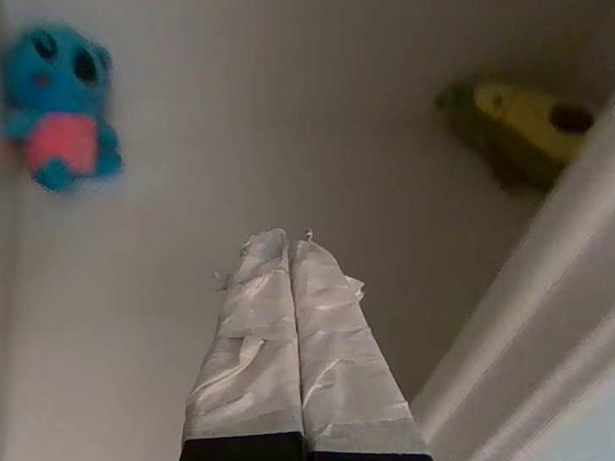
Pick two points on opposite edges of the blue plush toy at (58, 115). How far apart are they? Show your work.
Real size ≈ 21.1 cm
Edge pixels: (49, 23), (67, 191)
Size in the image = √((67 − 49)² + (191 − 23)²) = 169 px
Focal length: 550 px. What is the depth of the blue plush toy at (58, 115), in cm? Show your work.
Depth = focal length × real size / size in the image = 550 × 21.1 / 169 = 68.7 cm
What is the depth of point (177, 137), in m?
0.810
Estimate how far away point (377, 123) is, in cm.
85.4
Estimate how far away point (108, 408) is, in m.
0.477
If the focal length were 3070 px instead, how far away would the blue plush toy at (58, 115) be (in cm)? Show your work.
Depth = focal length × real size / size in the image = 3070 × 21.1 / 169 = 383.3 cm
